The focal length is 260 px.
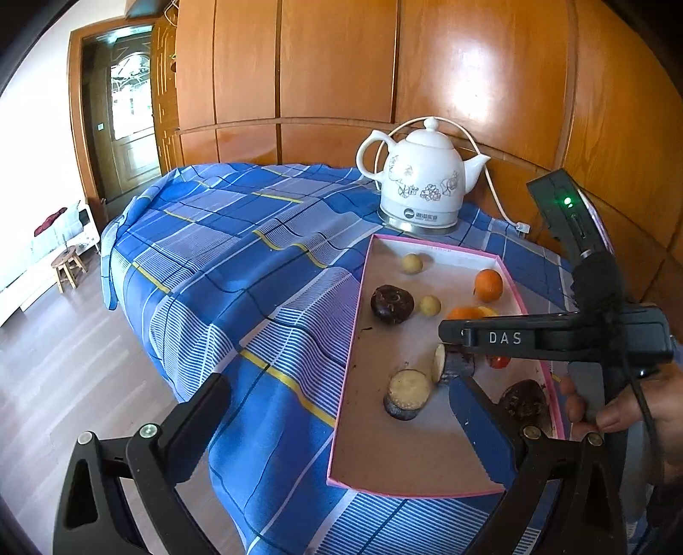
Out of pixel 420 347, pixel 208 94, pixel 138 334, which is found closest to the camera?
pixel 420 347

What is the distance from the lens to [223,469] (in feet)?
0.518

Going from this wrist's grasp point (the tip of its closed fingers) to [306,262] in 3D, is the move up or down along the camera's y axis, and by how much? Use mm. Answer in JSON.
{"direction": "up", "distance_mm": 80}

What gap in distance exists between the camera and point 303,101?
23.23 inches

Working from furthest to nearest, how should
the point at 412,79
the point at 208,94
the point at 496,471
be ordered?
the point at 208,94 > the point at 412,79 > the point at 496,471

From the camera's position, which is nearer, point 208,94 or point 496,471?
point 496,471

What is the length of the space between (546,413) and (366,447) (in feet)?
0.507

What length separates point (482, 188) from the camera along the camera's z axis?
0.489 meters

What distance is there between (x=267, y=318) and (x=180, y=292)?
12.0 cm

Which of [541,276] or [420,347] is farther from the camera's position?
[541,276]

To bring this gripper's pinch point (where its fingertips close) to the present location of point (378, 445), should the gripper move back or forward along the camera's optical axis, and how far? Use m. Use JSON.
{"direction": "forward", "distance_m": 0.040}

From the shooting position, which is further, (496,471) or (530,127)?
(530,127)

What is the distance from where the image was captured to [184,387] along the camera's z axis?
0.760 feet

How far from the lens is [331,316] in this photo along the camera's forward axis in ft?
0.851

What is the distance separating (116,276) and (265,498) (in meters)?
0.490

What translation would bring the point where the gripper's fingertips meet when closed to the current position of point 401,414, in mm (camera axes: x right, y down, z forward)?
(46, 52, 48)

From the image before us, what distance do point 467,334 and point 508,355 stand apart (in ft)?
0.098

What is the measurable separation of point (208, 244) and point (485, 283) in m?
0.410

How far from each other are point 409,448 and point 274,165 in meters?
0.807

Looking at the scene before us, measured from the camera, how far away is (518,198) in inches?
17.63

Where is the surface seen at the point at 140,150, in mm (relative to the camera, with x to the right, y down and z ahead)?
(-2933, -2169, 2550)

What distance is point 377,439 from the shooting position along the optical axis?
0.175 m

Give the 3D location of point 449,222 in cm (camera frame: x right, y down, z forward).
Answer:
(19.1, -13.2, 41.7)

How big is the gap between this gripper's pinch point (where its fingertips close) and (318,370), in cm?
9.6

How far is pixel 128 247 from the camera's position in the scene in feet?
1.292

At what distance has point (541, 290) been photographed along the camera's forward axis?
0.324m

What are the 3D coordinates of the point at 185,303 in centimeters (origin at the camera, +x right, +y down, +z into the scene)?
(-17.7, 0.7, 26.4)
